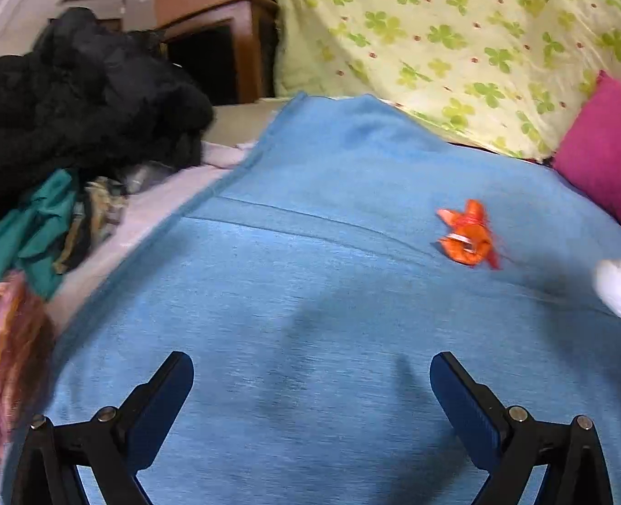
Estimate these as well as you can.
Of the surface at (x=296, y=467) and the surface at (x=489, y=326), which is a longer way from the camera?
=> surface at (x=489, y=326)
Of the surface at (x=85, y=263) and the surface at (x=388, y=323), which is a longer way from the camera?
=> surface at (x=85, y=263)
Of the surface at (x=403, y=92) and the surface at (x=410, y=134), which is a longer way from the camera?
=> surface at (x=403, y=92)
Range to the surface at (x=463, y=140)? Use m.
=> 0.58
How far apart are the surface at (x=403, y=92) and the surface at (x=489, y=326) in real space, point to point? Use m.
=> 0.70
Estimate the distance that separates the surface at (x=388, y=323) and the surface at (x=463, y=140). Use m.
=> 0.63
